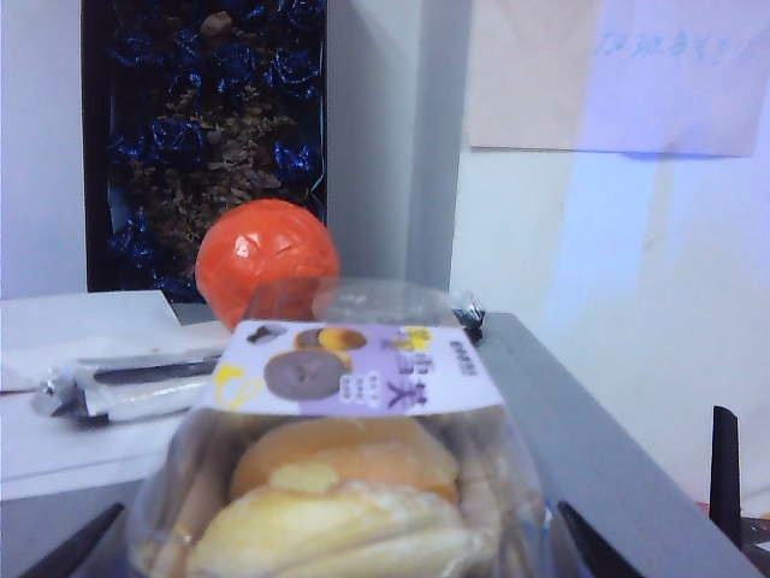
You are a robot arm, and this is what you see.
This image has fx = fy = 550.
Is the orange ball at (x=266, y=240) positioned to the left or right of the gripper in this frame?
Left

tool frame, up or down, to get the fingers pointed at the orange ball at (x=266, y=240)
Down

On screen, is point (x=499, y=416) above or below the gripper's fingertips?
Above

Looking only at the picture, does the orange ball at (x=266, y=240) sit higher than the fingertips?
Yes

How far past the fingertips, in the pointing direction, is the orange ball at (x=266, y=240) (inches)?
7.3 inches

